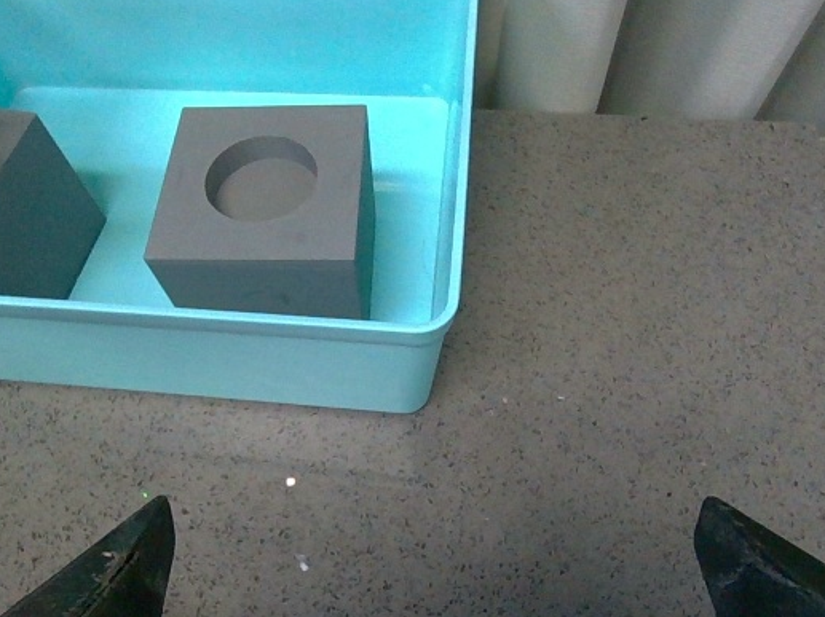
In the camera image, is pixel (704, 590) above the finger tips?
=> no
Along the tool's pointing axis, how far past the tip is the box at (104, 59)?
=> ~14.9 in
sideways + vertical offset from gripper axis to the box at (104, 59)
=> left by 7.1 in; up by 1.6 in
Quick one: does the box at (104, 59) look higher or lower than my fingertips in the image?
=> higher
